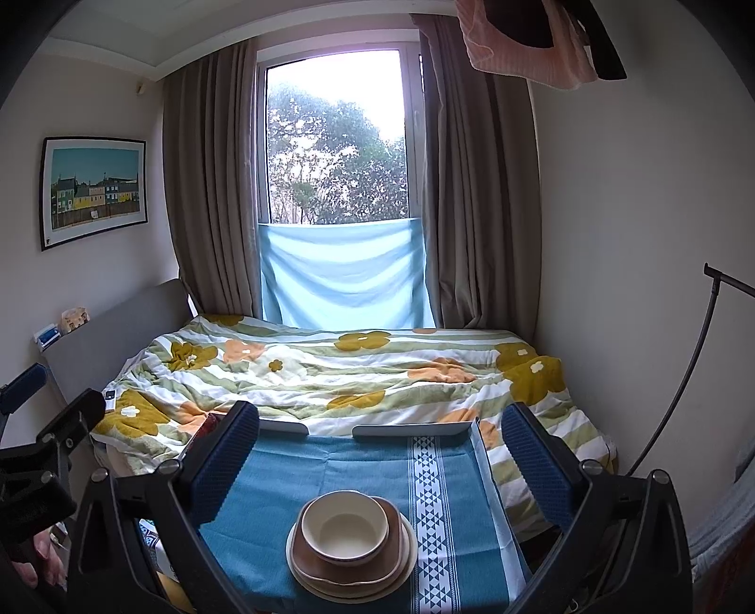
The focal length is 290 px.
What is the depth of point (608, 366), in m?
0.890
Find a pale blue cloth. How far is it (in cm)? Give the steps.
Position in the image: (339, 276)
Edge pixels: (261, 279), (424, 272)
Apparent span = √((424 − 261)² + (279 − 272)²) = 163 px
Real span ≈ 101.6 cm
Distance from the camera = focal length × real span / apparent span = 290 × 101.6 / 163 = 180.8 cm
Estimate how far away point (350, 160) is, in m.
1.579
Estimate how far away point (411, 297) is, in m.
1.782
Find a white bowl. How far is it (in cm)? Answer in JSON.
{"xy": [344, 525], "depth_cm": 34.3}
